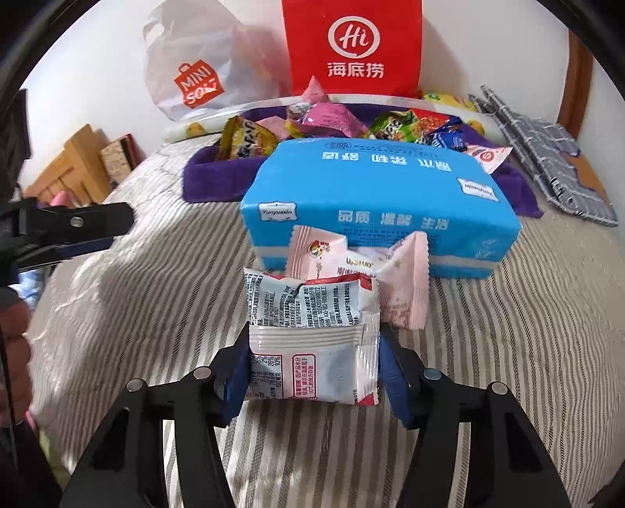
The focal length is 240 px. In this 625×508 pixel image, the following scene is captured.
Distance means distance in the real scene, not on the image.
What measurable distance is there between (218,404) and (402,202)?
11.1cm

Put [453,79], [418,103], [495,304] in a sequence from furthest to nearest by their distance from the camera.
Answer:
1. [453,79]
2. [418,103]
3. [495,304]

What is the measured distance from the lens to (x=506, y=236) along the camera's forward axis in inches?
4.00

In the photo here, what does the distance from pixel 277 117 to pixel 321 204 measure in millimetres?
245

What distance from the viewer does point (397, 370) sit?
78 millimetres

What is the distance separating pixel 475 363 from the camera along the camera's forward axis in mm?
106

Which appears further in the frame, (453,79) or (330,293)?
(453,79)

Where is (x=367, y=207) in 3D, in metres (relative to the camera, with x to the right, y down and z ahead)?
(0.023, -0.027, 0.107)

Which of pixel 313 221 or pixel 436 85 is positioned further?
pixel 436 85

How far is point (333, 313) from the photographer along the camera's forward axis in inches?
3.91

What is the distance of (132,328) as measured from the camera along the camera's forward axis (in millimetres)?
132

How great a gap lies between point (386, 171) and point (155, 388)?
0.145 metres

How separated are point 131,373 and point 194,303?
0.070 metres

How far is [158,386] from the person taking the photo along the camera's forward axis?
64 millimetres

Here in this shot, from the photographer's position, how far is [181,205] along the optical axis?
223 mm

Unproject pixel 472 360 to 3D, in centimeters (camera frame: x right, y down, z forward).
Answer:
(8.6, 5.3, 10.7)

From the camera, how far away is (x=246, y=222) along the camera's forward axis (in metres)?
0.121

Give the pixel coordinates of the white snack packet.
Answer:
(313, 340)
